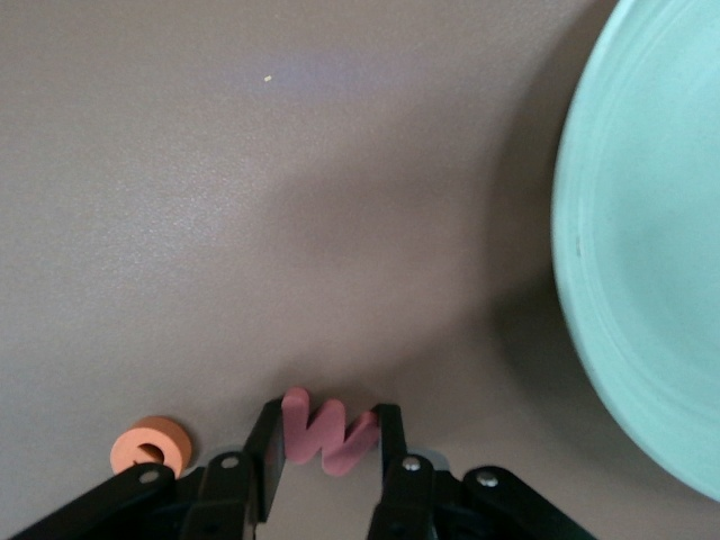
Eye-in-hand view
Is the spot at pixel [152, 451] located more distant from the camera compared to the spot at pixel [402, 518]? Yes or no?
Yes.
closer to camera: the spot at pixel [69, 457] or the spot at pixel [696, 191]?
The spot at pixel [696, 191].
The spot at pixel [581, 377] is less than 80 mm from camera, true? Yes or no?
No.
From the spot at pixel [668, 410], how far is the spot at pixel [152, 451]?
176 mm.
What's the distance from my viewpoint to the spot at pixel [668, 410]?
140 mm.
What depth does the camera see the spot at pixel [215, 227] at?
145 mm.
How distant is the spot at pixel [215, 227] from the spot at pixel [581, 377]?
136 mm.
